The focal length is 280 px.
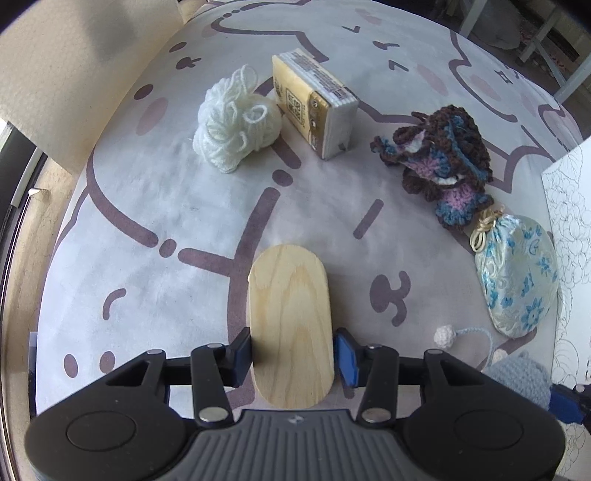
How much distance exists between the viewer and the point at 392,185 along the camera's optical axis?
7.30 inches

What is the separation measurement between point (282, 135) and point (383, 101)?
10.4 centimetres

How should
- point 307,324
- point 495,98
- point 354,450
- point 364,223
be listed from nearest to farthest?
point 354,450 → point 307,324 → point 364,223 → point 495,98

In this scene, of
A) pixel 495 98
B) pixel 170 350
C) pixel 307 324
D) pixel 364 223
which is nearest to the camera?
pixel 307 324

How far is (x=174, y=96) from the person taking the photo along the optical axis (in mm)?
208

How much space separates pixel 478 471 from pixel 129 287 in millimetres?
204

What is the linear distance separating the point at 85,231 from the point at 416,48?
41.0cm

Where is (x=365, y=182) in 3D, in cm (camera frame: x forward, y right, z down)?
(18.5, 5.0, -6.2)

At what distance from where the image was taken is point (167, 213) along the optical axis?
7.06 inches

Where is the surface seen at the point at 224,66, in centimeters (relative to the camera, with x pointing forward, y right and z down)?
(21.6, -7.1, -20.5)

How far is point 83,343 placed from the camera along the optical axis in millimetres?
158

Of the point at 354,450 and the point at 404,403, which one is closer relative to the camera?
the point at 354,450

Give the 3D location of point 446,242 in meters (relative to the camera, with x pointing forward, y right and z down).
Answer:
(0.178, 0.110, -0.019)

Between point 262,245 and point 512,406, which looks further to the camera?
point 262,245

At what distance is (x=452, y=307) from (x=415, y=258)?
44 mm

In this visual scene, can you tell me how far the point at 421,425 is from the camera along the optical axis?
0.05 m

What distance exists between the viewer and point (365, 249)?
175 mm

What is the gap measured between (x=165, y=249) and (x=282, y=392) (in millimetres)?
120

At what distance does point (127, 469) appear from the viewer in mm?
37

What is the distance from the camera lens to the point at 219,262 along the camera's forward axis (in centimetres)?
17.2

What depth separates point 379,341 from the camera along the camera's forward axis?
0.536 feet

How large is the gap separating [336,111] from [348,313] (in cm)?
12.4
